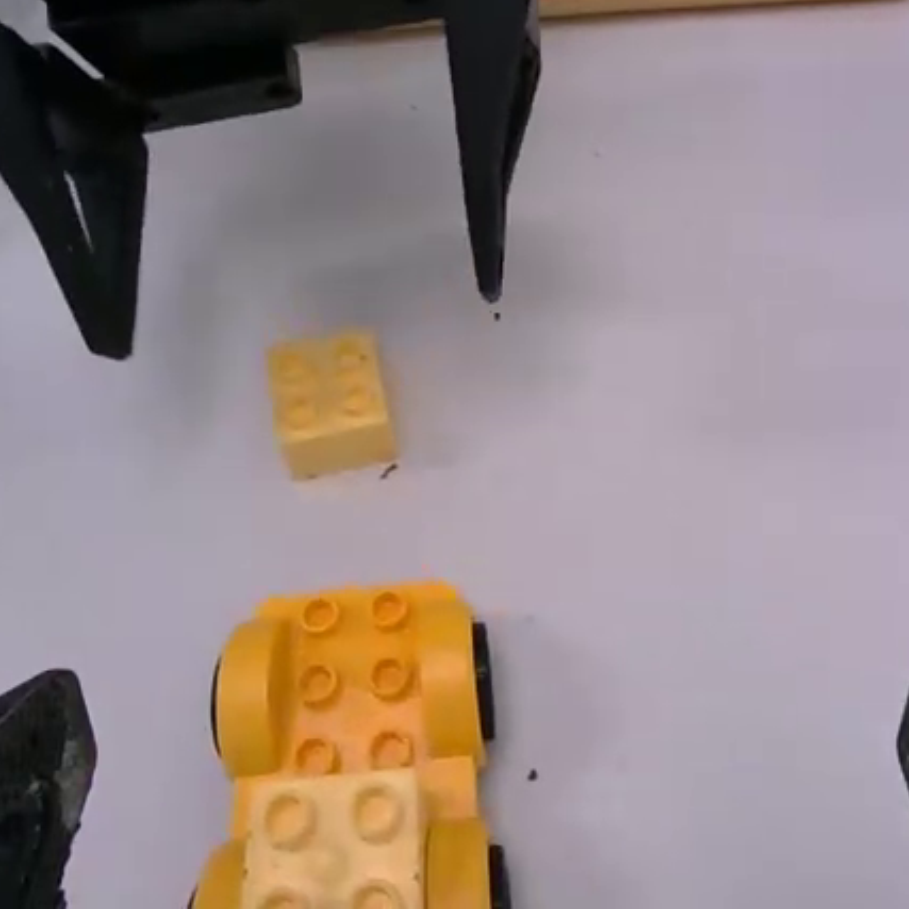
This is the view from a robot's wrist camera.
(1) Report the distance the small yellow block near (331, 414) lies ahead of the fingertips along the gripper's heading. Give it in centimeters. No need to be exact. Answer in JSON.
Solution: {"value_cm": 14}
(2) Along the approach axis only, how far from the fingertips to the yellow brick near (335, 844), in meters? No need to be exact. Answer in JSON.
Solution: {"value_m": 0.03}
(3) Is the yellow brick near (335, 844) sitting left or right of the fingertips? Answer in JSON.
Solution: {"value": "left"}
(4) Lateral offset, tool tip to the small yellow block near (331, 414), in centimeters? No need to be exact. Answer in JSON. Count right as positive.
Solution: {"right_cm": -5}
